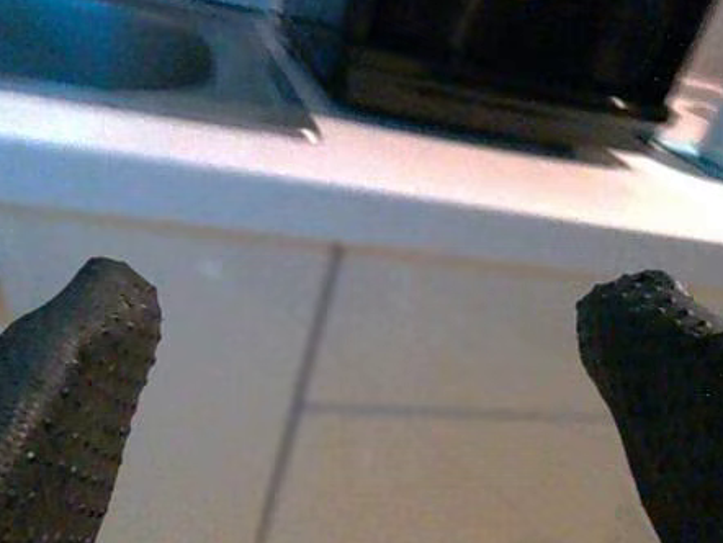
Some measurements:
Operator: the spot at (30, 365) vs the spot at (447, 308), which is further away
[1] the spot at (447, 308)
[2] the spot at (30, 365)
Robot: [1]
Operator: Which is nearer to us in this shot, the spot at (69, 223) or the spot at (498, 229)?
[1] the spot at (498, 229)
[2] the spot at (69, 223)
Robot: [2]
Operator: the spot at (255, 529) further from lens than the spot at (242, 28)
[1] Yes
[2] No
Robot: [2]
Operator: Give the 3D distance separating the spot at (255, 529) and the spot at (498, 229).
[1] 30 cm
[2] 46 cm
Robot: [1]
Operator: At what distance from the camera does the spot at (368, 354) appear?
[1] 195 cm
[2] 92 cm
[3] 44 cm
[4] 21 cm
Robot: [3]
